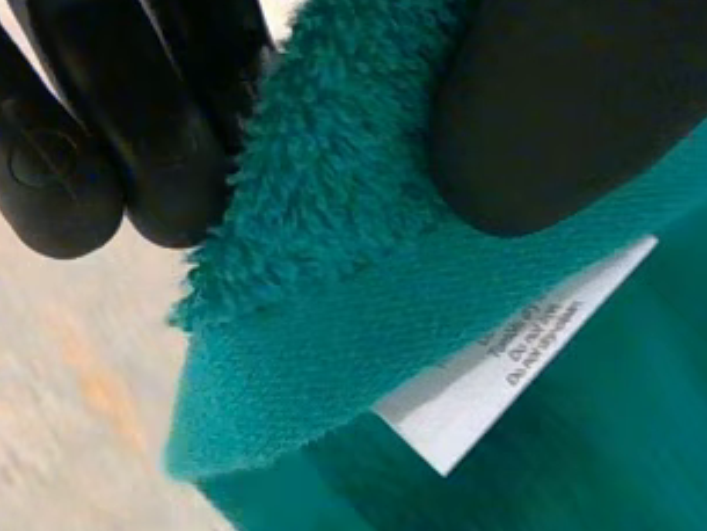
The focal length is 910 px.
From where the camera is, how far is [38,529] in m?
0.53

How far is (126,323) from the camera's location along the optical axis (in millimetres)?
547

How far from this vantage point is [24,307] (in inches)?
21.85

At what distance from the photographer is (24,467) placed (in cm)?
53.9

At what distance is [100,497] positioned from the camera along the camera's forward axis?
0.53 metres

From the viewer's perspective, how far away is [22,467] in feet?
1.77

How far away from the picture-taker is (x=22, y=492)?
537mm

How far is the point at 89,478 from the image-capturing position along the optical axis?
534mm

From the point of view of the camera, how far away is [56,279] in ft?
1.82
